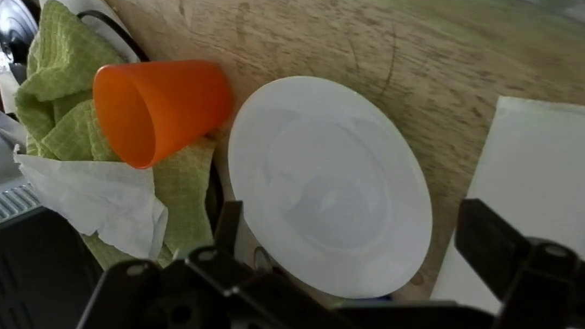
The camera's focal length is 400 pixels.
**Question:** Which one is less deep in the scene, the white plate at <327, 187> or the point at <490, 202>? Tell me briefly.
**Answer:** That's the point at <490, 202>.

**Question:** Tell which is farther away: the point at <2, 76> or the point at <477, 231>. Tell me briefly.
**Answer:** The point at <2, 76> is further away.

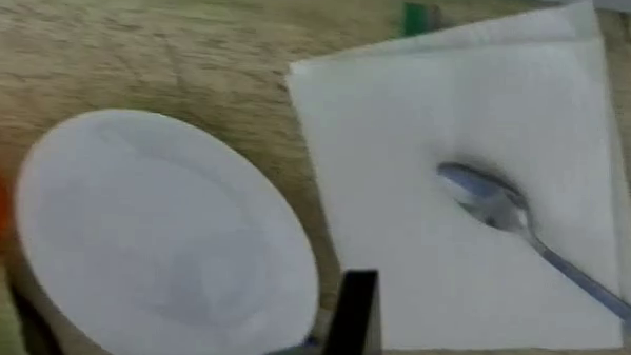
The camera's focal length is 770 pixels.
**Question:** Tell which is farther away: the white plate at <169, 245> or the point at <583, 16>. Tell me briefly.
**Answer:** The white plate at <169, 245> is further away.

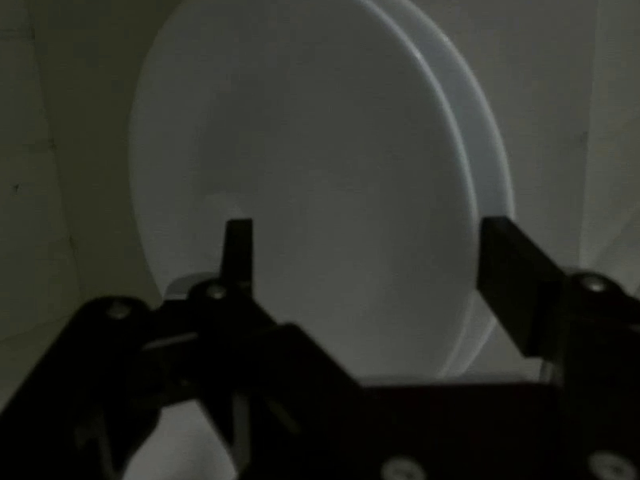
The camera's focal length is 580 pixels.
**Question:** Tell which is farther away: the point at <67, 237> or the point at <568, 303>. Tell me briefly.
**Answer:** The point at <67, 237> is further away.

